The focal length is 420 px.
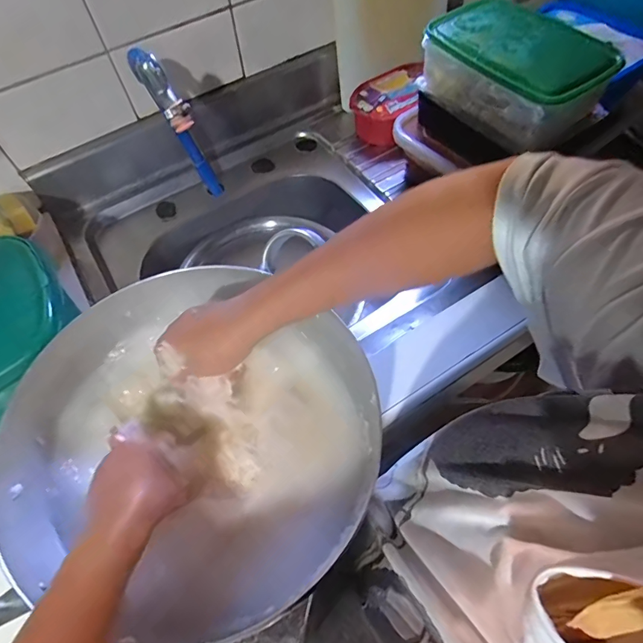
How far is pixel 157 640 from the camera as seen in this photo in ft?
1.026

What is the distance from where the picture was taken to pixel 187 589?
0.340 m

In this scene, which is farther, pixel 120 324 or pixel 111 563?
pixel 120 324

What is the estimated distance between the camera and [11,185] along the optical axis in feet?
2.144

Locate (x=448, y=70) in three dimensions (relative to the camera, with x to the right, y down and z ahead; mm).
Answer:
(166, -330, 562)

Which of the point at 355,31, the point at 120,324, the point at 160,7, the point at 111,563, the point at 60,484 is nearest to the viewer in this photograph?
the point at 111,563

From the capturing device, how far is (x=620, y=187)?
233 mm

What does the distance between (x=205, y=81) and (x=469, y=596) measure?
2.547 ft

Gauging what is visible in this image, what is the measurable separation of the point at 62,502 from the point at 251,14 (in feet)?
2.411

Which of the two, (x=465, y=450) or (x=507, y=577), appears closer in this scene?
(x=507, y=577)

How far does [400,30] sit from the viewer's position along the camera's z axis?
2.737 feet

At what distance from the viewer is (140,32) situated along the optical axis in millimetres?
610

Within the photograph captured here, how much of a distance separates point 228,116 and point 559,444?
0.750 meters

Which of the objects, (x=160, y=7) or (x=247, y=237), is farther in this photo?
(x=247, y=237)

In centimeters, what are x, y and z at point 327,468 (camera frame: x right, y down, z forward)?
(0.5, 14.2, 40.2)

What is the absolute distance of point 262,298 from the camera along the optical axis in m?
0.338

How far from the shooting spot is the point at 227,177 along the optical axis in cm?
80.3

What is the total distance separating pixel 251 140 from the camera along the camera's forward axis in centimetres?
80.4

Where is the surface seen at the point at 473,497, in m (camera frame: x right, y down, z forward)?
(0.091, 0.106, 0.251)

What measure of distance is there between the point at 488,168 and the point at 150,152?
0.726 meters

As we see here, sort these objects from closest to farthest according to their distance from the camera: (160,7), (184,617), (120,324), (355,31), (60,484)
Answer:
1. (184,617)
2. (60,484)
3. (120,324)
4. (160,7)
5. (355,31)

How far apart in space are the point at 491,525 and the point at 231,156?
74.8cm
